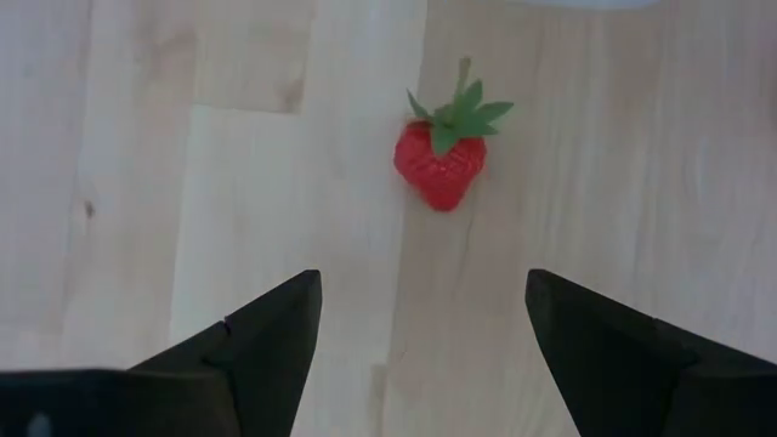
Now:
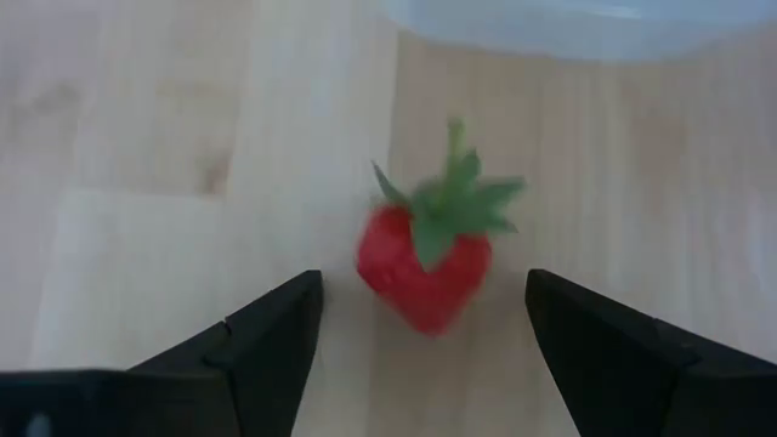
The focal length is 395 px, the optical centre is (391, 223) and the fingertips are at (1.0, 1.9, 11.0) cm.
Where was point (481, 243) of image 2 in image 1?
[478, 143]
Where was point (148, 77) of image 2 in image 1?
[241, 22]
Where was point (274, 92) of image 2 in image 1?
[333, 34]
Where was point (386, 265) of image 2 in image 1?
[412, 158]
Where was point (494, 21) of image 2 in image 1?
out of view
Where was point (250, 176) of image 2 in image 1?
[318, 99]
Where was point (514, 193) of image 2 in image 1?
[503, 113]
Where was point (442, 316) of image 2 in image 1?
[448, 194]
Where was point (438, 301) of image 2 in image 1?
[448, 184]
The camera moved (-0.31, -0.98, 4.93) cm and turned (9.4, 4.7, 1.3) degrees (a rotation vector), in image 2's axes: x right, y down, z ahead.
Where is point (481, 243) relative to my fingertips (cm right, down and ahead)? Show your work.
Match in image 1: (478, 143)
Lens distortion: small
Without the rotation = (478, 143) rotated by (-9.4, -4.7, -1.3) degrees = (442, 208)
Disparity in x = 442 - 481 = -39 px
Pixels from centre = 442 - 391 = 51 px
Depth = (focal length · move right - pixels from centre · move ahead) / disparity = (395 · (-0.31) - 51 · 4.93) / (-39) = (-122.45 - 251.43) / (-39) = -373.88 / (-39) = 9.6 cm
Right of the camera = (x - centre x) · depth / focal length = (481 - 391) · 9.6 / 395 = 2.2 cm
Down from the camera = (y - centre y) · depth / focal length = (243 - 223) · 9.6 / 395 = 0.5 cm
Offset = (right, down, depth) - fingertips = (2.2, 0.5, 9.6) - (1.0, 1.9, 11.0) = (1.2, -1.4, -1.4) cm
Between the fingers? maybe
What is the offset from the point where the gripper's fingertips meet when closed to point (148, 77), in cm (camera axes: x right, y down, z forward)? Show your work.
Match in image 1: (241, 22)
Lens distortion: small
Without the rotation = (241, 22) rotated by (-9.4, -4.7, -1.3) degrees = (210, 96)
Disparity in x = 210 - 148 = 62 px
Pixels from centre = 210 - 391 = -181 px
Depth = (focal length · move right - pixels from centre · move ahead) / disparity = (395 · (-0.31) - (-181) · 4.93) / 62 = (-122.45 - (-892.33)) / 62 = 769.88 / 62 = 12.4 cm
Right of the camera = (x - centre x) · depth / focal length = (148 - 391) · 12.4 / 395 = -7.6 cm
Down from the camera = (y - centre y) · depth / focal length = (77 - 223) · 12.4 / 395 = -4.6 cm
Offset = (right, down, depth) - fingertips = (-7.6, -4.6, 12.4) - (1.0, 1.9, 11.0) = (-8.6, -6.5, 1.4) cm
Between the fingers? no
